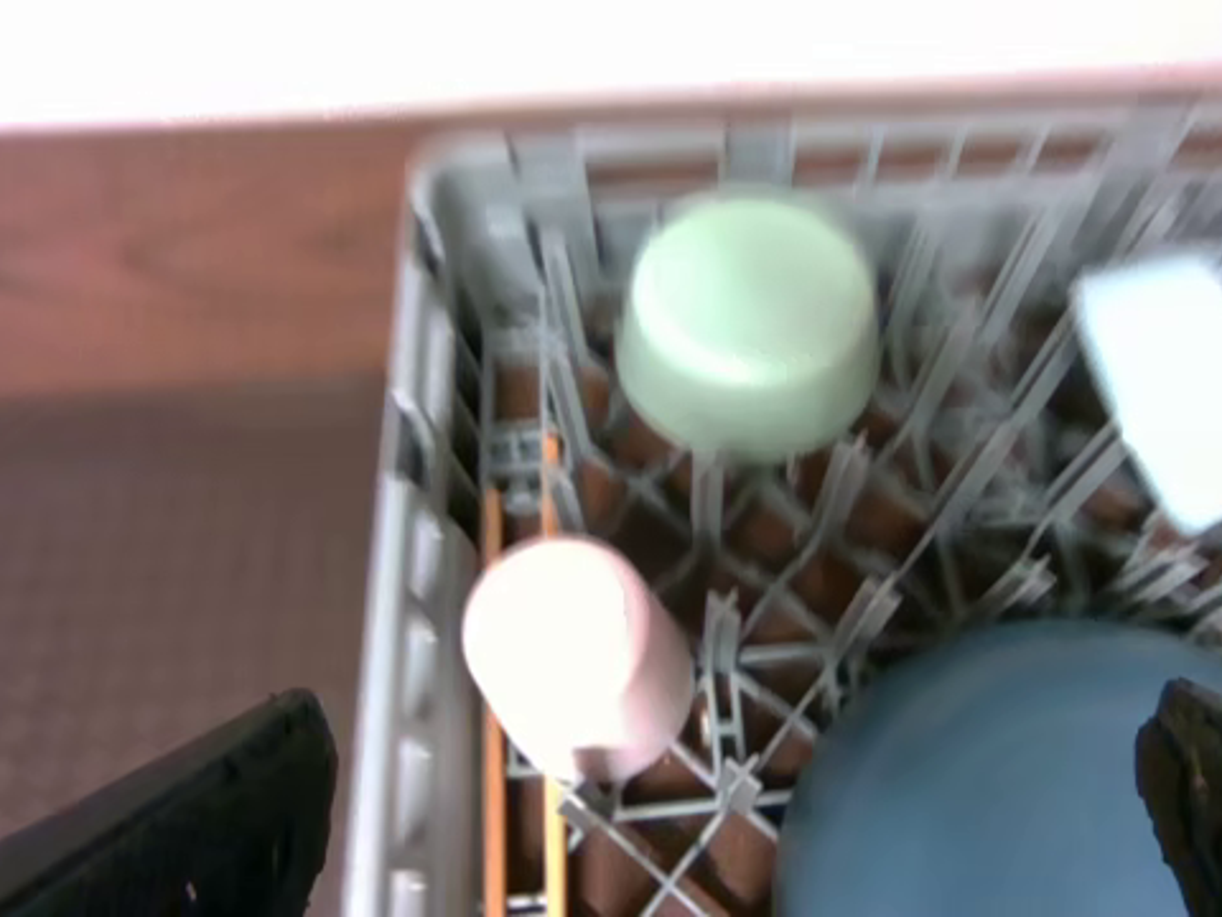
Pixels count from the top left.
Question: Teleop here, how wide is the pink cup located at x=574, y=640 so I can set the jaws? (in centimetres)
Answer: ~5.9 centimetres

